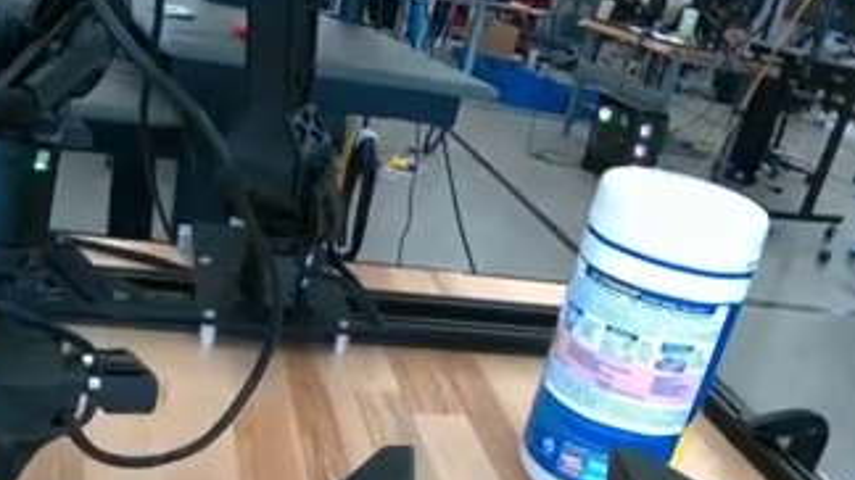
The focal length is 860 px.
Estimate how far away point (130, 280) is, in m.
0.703
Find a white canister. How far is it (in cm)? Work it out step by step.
Position in the image: (674, 241)
Edges: (560, 319), (716, 368)
Apparent span = √((716 - 560)² + (368 - 319)²) = 164 px
Actual span ≈ 10.0 cm
Depth = focal length × actual span / apparent span = 860 × 10.0 / 164 = 52.4 cm
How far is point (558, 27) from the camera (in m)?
5.556
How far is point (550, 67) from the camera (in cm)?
563.2
